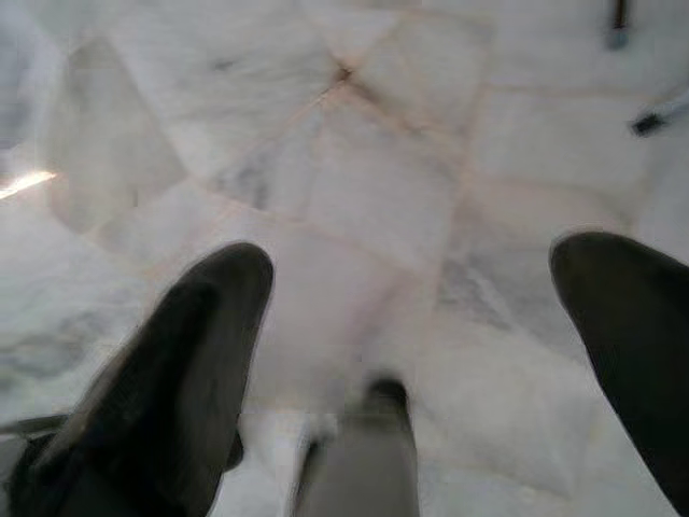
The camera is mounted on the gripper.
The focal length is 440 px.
### From the camera, how far is the spot at <391, 87>? A rough figure will do.
68 cm

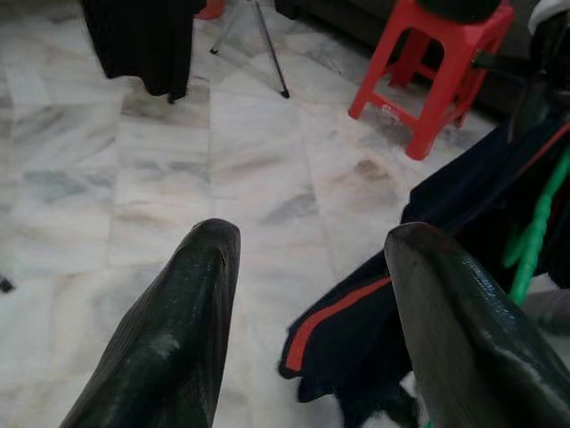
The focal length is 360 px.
### From the camera, how far is the spot at <320, 165>? A rough figure will do.
119 cm

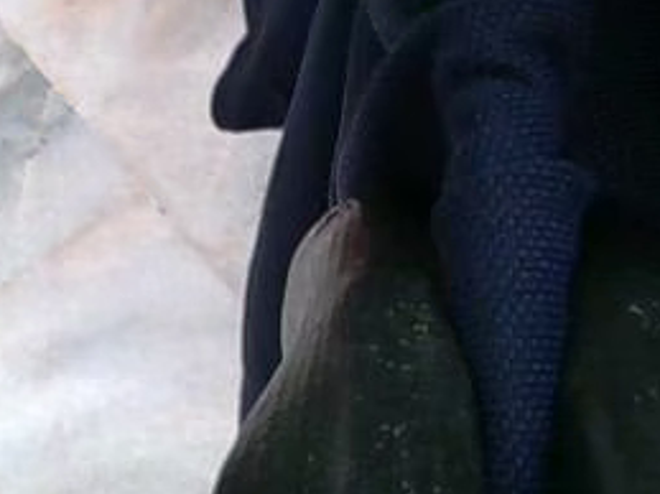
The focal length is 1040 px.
### From the camera, how far is the spot at <159, 413>? A rough figure will do.
89 cm

